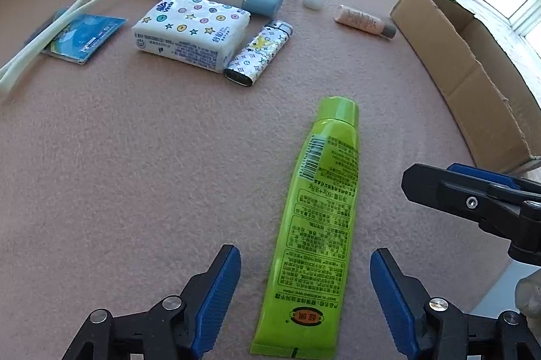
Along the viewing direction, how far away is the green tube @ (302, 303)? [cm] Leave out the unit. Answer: 12.1
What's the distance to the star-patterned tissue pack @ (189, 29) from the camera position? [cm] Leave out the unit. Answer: 14.5
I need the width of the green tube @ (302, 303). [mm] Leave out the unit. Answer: 39
